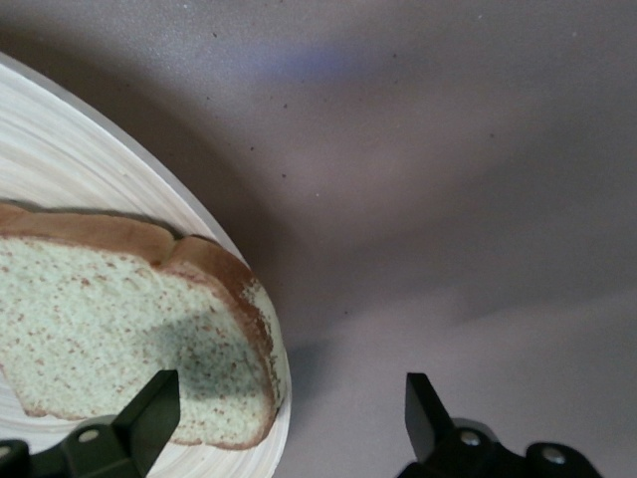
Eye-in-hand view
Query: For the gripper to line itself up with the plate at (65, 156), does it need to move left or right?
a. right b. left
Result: b
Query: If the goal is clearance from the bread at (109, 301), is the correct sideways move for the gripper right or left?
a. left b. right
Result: b
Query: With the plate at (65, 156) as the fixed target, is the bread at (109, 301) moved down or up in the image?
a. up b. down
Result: a
